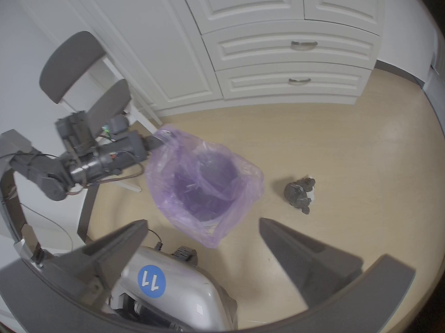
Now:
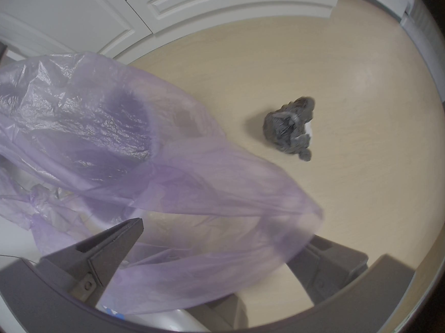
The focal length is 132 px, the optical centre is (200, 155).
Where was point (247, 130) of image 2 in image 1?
[274, 188]
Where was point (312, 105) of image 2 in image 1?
[313, 183]
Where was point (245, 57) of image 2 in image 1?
[283, 136]
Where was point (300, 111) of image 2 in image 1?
[305, 186]
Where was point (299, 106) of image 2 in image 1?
[306, 182]
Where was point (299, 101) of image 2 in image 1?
[306, 179]
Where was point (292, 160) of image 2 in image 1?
[297, 212]
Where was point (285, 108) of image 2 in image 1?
[298, 182]
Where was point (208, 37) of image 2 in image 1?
[261, 113]
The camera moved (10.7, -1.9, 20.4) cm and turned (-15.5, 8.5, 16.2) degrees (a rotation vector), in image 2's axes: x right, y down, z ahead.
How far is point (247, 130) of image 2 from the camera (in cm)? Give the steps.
In image 1: (274, 188)
Lens distortion: too large to triangulate
Depth by eye ≈ 33.9 cm
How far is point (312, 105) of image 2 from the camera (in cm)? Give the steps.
In image 1: (313, 183)
Lens distortion: too large to triangulate
Depth by eye ≈ 16.7 cm
